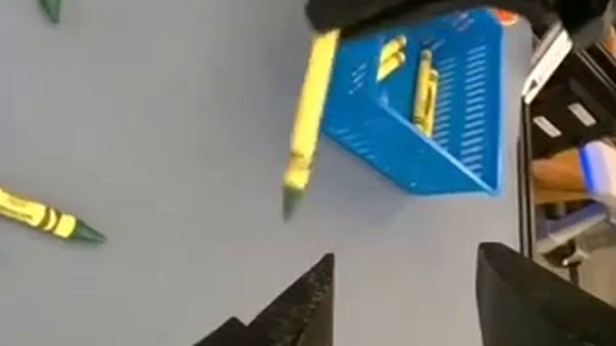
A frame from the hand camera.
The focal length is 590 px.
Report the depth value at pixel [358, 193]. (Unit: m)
about 0.350 meters
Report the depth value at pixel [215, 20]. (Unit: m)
about 0.316 meters
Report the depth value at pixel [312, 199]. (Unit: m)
about 0.324 meters
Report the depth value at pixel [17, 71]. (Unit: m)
about 0.239 meters
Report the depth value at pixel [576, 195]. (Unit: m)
about 1.055 meters
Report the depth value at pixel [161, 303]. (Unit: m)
about 0.249 meters
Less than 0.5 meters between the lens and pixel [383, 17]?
yes
